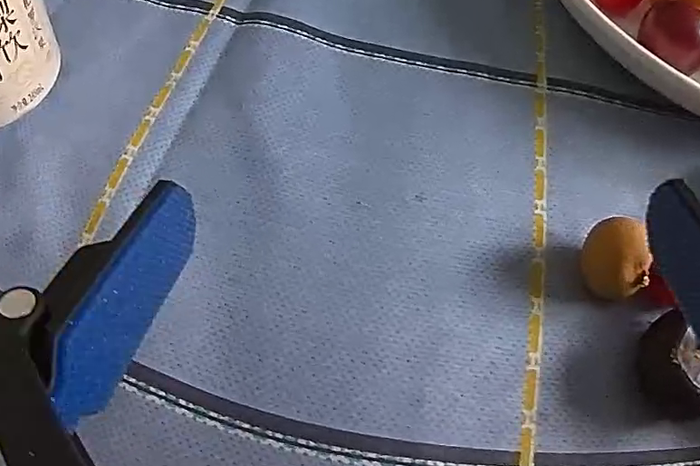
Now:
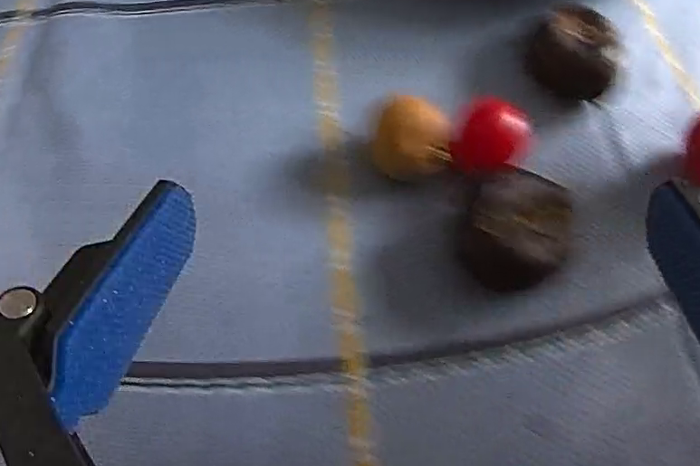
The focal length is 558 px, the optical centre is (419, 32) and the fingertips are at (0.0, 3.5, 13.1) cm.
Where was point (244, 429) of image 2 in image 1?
out of view
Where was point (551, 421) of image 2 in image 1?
out of view
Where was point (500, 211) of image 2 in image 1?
[691, 347]
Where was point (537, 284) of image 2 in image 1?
out of view
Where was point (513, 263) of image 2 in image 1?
[691, 396]
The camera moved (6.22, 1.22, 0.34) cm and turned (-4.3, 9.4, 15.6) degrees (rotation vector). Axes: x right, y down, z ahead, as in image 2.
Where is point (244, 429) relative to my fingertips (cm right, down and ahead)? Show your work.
Same point in image 1: out of view, so can't triangulate
Depth ~ 12.5 cm
Right of the camera ~ -5.1 cm
Down from the camera ~ 11.5 cm
Offset = (right, down, depth) - fingertips = (-5.1, 11.5, 12.5) - (0.0, 3.5, 13.1) = (-5.1, 8.0, -0.6) cm
Between the fingers? no
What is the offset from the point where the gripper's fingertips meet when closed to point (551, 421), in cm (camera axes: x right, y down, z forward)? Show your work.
Same point in image 1: out of view, so can't triangulate
Depth ~ 13.2 cm
Right of the camera ~ 3.9 cm
Down from the camera ~ 11.5 cm
Offset = (right, down, depth) - fingertips = (3.9, 11.5, 13.2) - (0.0, 3.5, 13.1) = (3.9, 8.0, 0.1) cm
Between the fingers? no
